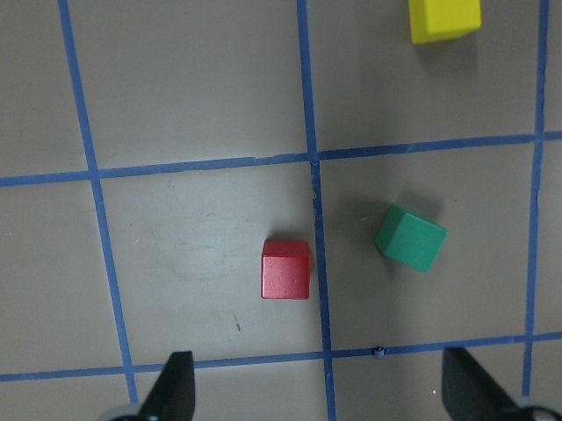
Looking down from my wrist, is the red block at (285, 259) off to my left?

Yes.

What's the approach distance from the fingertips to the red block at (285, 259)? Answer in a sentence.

Moving straight along its axis, the tool tip reaches the level of the red block at (285, 259) after 24.6 centimeters.

